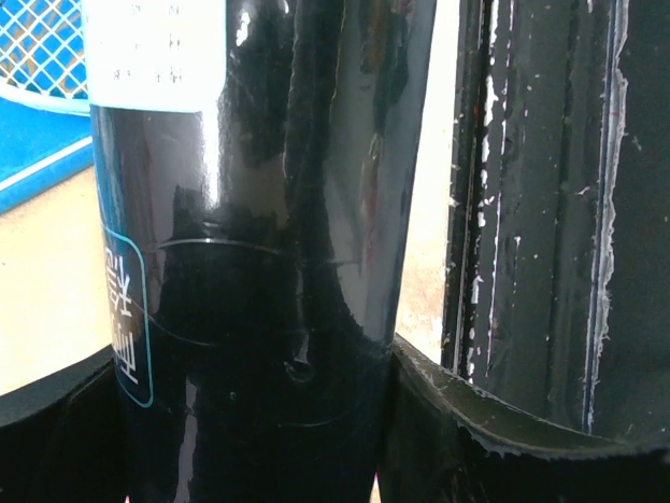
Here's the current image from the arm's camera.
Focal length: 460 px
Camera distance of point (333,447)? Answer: 8.9 centimetres
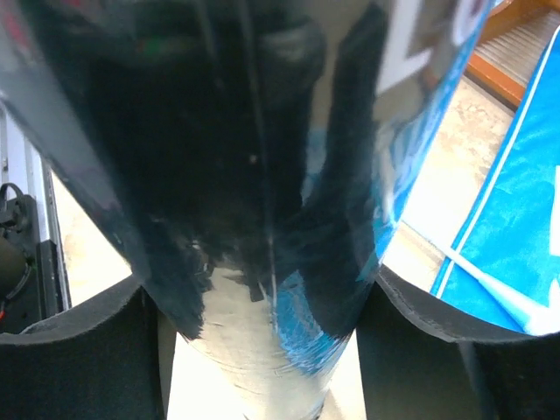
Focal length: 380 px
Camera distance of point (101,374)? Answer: 7.1 centimetres
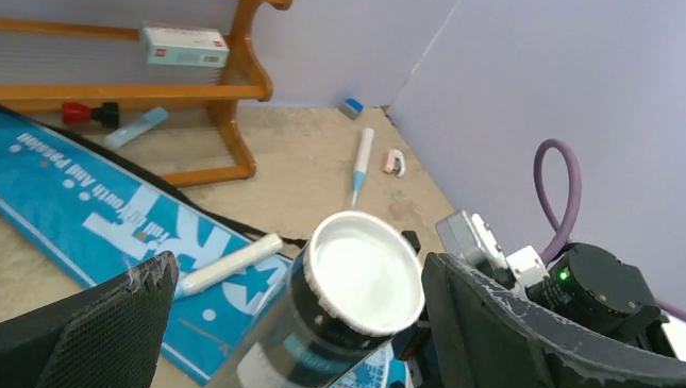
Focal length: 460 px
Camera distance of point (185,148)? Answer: 75.2 centimetres
